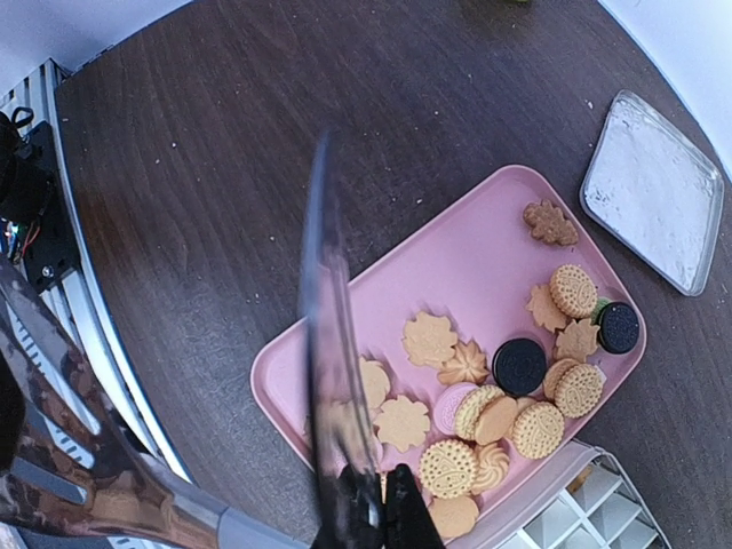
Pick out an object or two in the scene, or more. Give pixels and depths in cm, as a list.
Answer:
- grey lid (658, 189): 33.9 cm

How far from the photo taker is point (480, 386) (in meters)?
0.294

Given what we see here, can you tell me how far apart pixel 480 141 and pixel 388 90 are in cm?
9.9

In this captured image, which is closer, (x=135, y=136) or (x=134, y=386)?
(x=134, y=386)

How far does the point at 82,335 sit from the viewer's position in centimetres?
28.7

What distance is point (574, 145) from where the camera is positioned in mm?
343

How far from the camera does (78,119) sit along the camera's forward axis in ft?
1.063

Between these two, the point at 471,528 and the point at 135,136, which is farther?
the point at 135,136

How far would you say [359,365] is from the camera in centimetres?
28.4

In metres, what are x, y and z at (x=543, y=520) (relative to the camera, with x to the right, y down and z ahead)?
(0.141, 0.205, 0.252)

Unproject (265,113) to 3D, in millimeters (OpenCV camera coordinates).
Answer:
(-98, -146, 331)

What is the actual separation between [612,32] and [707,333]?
39.9cm

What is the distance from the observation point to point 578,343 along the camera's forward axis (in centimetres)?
28.8

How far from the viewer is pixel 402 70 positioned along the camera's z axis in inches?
13.65

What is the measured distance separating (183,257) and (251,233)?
0.064 m

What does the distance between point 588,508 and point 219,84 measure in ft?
1.661

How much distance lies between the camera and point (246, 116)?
0.330 metres

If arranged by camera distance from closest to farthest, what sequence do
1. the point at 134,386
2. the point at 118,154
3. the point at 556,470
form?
the point at 556,470 → the point at 134,386 → the point at 118,154
